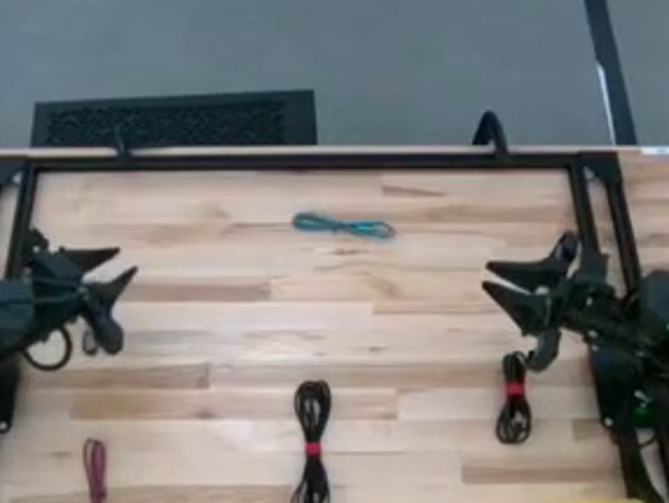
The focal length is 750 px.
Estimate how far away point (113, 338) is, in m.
0.882
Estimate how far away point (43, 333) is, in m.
0.886
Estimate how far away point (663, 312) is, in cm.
77.3
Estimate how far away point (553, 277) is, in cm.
89.3
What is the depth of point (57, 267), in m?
0.849
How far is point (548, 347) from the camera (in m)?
0.811
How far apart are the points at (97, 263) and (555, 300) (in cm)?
56.7
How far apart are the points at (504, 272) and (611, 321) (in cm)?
13.4
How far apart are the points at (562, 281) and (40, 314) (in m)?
0.620
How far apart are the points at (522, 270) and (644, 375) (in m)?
0.204
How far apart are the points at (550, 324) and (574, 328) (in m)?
0.059
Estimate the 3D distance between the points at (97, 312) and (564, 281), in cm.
56.0
